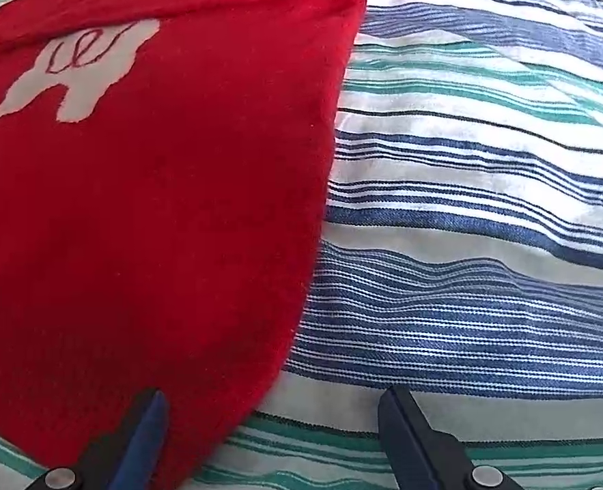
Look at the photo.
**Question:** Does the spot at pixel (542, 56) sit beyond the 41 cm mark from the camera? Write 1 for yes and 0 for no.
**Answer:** 0

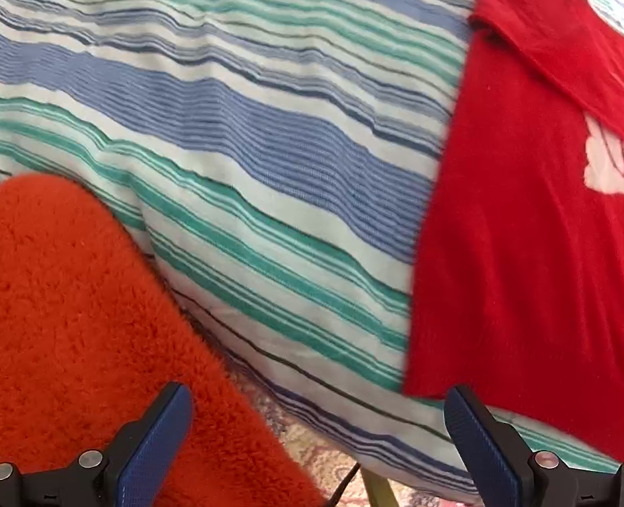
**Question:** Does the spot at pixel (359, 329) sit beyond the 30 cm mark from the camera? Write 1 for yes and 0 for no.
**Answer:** 0

